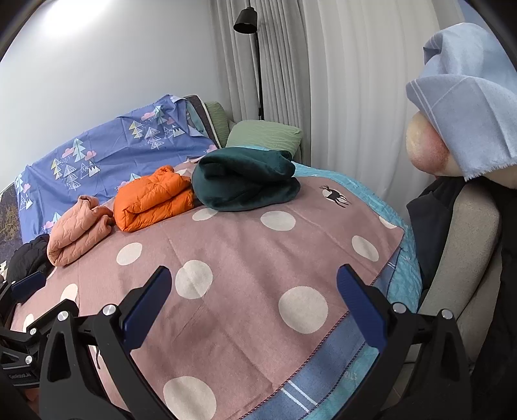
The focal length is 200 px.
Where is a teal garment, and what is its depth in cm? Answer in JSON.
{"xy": [232, 178], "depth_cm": 39.6}
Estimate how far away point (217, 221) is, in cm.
40.3
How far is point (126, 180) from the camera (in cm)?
94.4
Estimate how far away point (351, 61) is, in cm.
56.6
